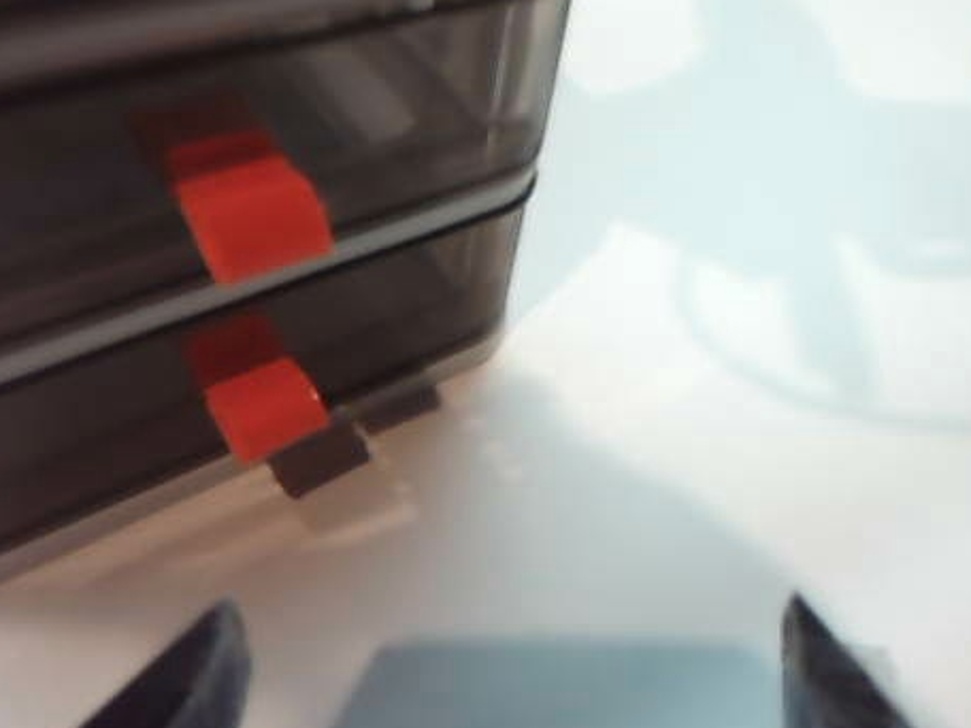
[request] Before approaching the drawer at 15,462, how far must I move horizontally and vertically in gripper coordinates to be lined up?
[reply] left 8.3cm and down 2.2cm
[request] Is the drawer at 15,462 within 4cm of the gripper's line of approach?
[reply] no
